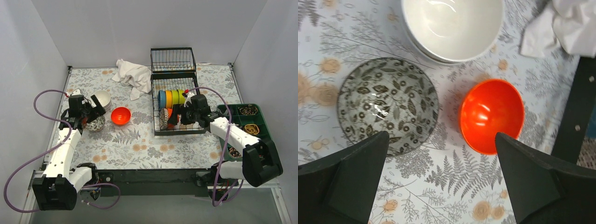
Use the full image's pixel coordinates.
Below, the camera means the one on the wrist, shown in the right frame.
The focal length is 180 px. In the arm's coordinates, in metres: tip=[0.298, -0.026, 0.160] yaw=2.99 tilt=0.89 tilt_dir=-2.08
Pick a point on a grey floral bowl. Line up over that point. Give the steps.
Grey floral bowl: pixel (387, 105)
Spot straight below the gripper: (409, 121)
Gap right in the picture ≈ -0.029 m
Gap up in the picture ≈ 0.022 m
Picture right, in the arm's axes = (cos(yaw), sin(yaw)) = (cos(2.99), sin(2.99)) = (-0.989, 0.151)
Picture up, in the arm's axes = (-sin(yaw), cos(yaw)) = (-0.151, -0.989)
Move = gap right × picture right + gap up × picture up = -0.029 × (-0.989, 0.151) + 0.022 × (-0.151, -0.989) = (0.025, -0.026) m
New position = tip + move = (0.298, -0.026) + (0.025, -0.026) = (0.323, -0.052) m
Distance to move = √(0.025² + (-0.026)²) = 0.036 m
Lined up already (within 0.02 m)? 0.036 ≥ 0.02, so no
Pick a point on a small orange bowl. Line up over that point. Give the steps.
Small orange bowl: pixel (492, 116)
Spot straight below the gripper: (409, 121)
Gap right in the picture ≈ 0.133 m
Gap up in the picture ≈ 0.004 m
Picture right, in the arm's axes = (cos(yaw), sin(yaw)) = (cos(2.99), sin(2.99)) = (-0.989, 0.151)
Picture up, in the arm's axes = (-sin(yaw), cos(yaw)) = (-0.151, -0.989)
Move = gap right × picture right + gap up × picture up = 0.133 × (-0.989, 0.151) + 0.004 × (-0.151, -0.989) = (-0.132, 0.016) m
New position = tip + move = (0.298, -0.026) + (-0.132, 0.016) = (0.166, -0.010) m
Distance to move = √((-0.132)² + 0.016²) = 0.133 m
Lined up already (within 0.02 m)? 0.133 ≥ 0.02, so no
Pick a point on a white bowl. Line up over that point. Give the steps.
White bowl: pixel (452, 25)
Spot straight below the gripper: (409, 121)
Gap right in the picture ≈ 0.058 m
Gap up in the picture ≈ 0.133 m
Picture right, in the arm's axes = (cos(yaw), sin(yaw)) = (cos(2.99), sin(2.99)) = (-0.989, 0.151)
Picture up, in the arm's axes = (-sin(yaw), cos(yaw)) = (-0.151, -0.989)
Move = gap right × picture right + gap up × picture up = 0.058 × (-0.989, 0.151) + 0.133 × (-0.151, -0.989) = (-0.077, -0.123) m
New position = tip + move = (0.298, -0.026) + (-0.077, -0.123) = (0.221, -0.149) m
Distance to move = √((-0.077)² + (-0.123)²) = 0.145 m
Lined up already (within 0.02 m)? 0.145 ≥ 0.02, so no
